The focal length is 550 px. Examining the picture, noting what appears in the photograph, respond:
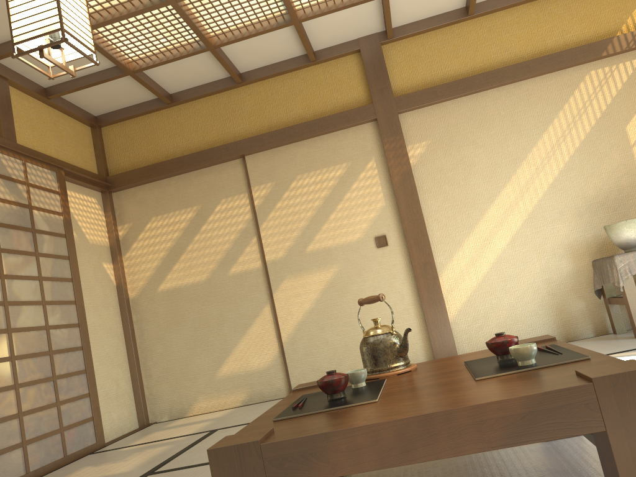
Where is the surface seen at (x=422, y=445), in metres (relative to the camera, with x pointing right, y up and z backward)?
(0.23, -0.45, -1.20)

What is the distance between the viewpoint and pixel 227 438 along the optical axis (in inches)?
54.0

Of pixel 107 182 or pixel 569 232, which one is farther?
pixel 107 182

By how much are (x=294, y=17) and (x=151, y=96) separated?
5.77ft

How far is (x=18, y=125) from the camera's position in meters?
4.34

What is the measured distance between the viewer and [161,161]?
5309 mm

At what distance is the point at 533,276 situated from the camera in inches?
180

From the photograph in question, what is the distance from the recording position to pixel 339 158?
4994 mm

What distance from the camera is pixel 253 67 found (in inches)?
202

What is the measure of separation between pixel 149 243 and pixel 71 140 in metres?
1.17

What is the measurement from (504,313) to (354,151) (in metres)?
1.90

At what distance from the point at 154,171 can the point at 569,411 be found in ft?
15.4

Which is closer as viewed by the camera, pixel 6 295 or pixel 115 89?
pixel 6 295

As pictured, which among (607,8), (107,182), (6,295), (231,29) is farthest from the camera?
(107,182)

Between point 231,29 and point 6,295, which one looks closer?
point 6,295

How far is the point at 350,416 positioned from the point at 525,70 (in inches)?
165

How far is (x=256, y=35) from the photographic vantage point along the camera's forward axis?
4413mm

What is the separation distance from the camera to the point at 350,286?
4.85 metres

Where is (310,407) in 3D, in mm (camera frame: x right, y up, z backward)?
(-21, -491, -1598)

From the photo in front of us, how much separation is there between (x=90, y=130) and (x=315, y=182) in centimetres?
230

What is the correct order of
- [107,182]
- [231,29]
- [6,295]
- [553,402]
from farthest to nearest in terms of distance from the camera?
[107,182] → [231,29] → [6,295] → [553,402]

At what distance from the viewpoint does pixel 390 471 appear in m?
2.01

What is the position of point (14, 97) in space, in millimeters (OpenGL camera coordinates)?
(-2407, 1121, -4370)
